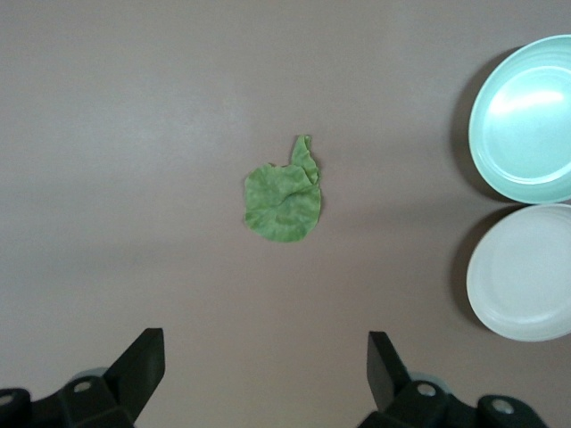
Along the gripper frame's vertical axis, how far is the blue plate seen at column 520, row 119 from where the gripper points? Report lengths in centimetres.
up 16.2 centimeters

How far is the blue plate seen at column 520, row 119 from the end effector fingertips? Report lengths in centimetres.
44.9 centimeters

